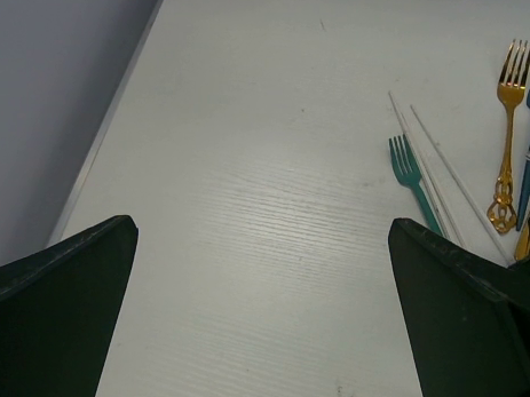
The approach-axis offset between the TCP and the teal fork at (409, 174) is 19 centimetres.
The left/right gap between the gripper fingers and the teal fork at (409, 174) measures 13 centimetres right.
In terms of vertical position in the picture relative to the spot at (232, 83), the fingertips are further down.
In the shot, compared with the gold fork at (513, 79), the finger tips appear lower.
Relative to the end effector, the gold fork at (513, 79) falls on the right.
